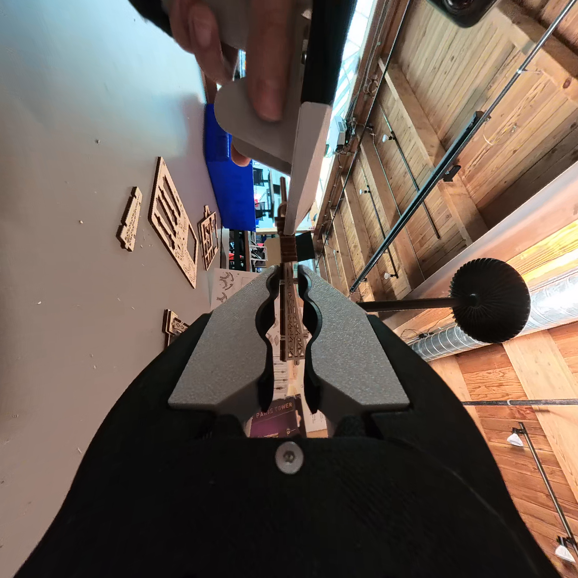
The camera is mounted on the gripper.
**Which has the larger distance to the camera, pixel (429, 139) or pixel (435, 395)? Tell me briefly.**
Depth comparison of pixel (429, 139) and pixel (435, 395): the farther is pixel (429, 139).

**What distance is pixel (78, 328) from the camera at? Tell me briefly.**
In camera coordinates, pixel (78, 328) has a depth of 5.4 inches.

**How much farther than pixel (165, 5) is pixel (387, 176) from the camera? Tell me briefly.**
The extra depth of pixel (387, 176) over pixel (165, 5) is 185.0 inches.

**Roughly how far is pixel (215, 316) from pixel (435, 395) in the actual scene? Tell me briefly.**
distance from pixel (215, 316) to pixel (435, 395) is roughly 3.0 inches

